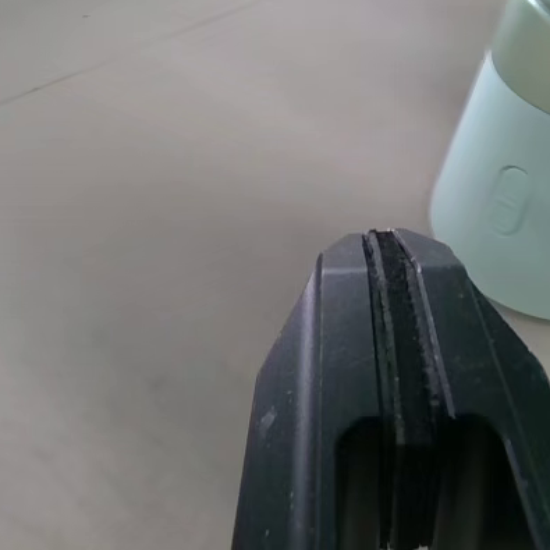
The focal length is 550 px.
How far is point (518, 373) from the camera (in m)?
0.062
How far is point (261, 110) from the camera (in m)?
0.234
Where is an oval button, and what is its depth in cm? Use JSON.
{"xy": [511, 188], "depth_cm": 15.4}
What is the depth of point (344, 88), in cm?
25.0
